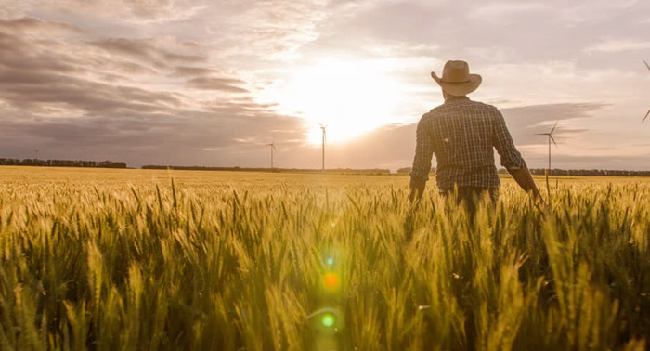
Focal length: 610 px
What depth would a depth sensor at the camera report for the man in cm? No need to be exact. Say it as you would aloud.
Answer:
Three hundred seventy-two centimetres.
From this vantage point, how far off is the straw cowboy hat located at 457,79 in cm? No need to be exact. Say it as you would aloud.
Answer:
Three hundred eighty-one centimetres.
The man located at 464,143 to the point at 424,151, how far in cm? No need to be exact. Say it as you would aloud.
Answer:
Twenty-seven centimetres.
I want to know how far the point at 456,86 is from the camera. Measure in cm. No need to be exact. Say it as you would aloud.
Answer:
Three hundred eighty-one centimetres.
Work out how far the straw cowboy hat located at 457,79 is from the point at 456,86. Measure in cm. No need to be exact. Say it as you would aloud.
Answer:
Five centimetres.
